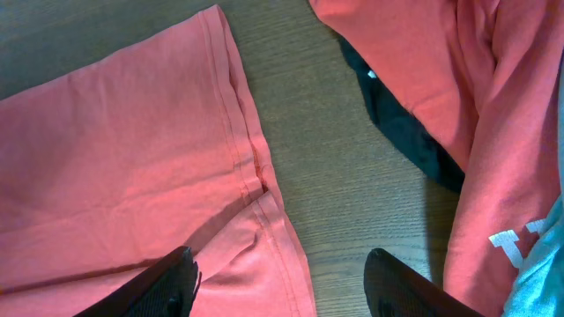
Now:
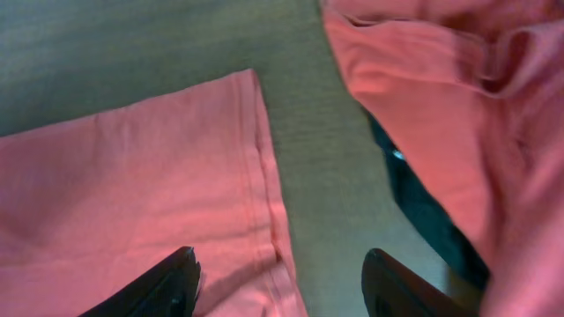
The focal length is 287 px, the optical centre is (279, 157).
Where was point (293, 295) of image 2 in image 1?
[281, 219]
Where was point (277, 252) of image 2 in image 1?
[262, 183]
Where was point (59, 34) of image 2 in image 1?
out of view
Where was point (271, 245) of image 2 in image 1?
[257, 177]
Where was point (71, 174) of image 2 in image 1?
[55, 137]
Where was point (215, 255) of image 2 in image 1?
[205, 195]
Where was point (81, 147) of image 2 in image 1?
[60, 109]
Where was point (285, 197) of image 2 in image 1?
[265, 130]
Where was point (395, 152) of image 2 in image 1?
[367, 72]
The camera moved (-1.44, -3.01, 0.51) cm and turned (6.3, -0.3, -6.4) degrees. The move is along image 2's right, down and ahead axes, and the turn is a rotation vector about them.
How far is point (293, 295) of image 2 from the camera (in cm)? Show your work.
Same point in image 1: (281, 219)
Lens distortion: small
Corrected for the turn = (281, 219) rotated by (-6.3, 0.3, 6.4) degrees = (274, 253)
Shift in y = 253 - 295 = -42 px
Pixels from centre = 253 - 157 = 96 px
Depth = (focal length * move down - pixels from centre * move ahead) / shift = (287 * (-3.01) - 96 * 0.51) / (-42) = (-863.87 - 48.96) / (-42) = -912.83 / (-42) = 21.7 cm
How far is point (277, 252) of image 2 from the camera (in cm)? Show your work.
Same point in image 1: (262, 183)
Lens distortion: small
Corrected for the turn = (262, 183) rotated by (-6.3, 0.3, 6.4) degrees = (259, 213)
Shift in y = 213 - 252 = -39 px
Pixels from centre = 213 - 157 = 56 px
Depth = (focal length * move down - pixels from centre * move ahead) / shift = (287 * (-3.01) - 56 * 0.51) / (-39) = (-863.87 - 28.56) / (-39) = -892.43 / (-39) = 22.9 cm
